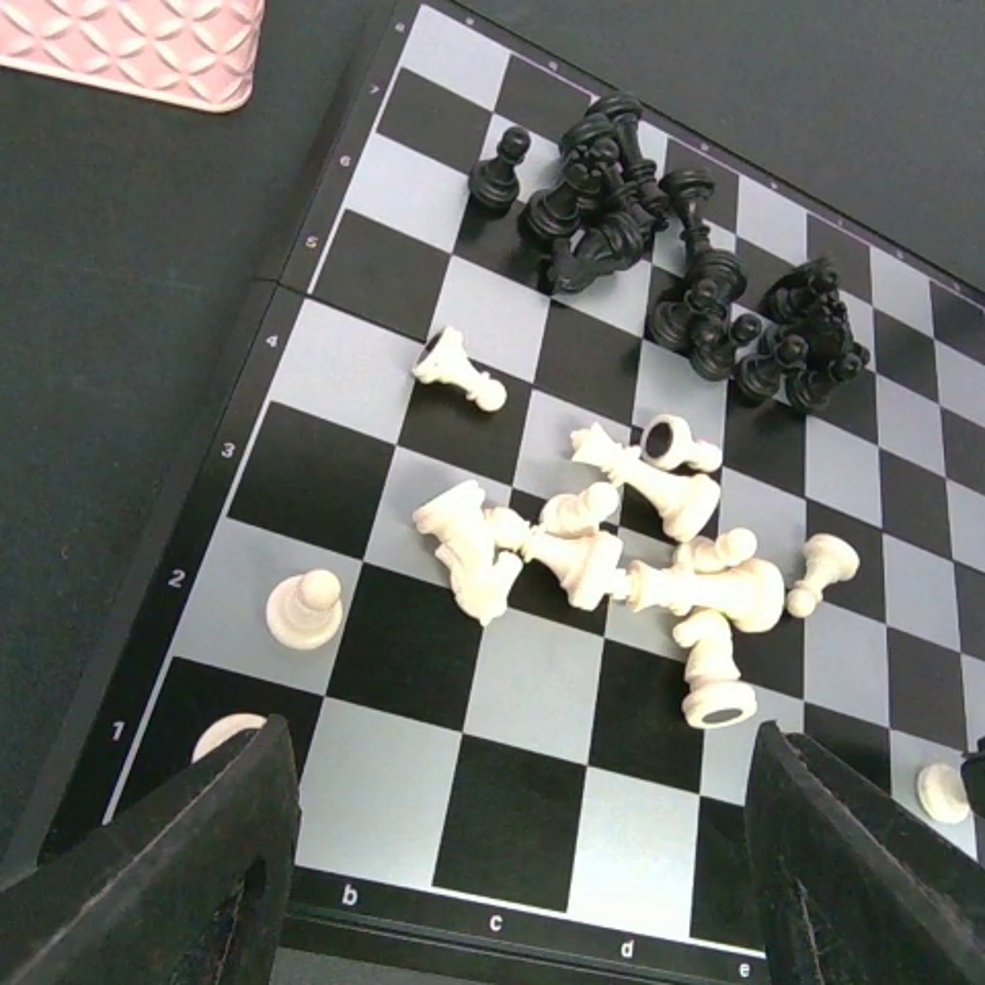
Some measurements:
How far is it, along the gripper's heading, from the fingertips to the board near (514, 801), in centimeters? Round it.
6 centimeters
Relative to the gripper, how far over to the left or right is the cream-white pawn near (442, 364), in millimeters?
22 millimeters to the left
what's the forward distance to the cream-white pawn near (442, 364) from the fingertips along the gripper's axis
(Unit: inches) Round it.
5 inches
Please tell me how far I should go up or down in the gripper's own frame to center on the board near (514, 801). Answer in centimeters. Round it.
7 centimeters down
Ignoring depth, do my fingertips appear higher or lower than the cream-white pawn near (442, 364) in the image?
lower
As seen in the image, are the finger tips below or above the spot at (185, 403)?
below
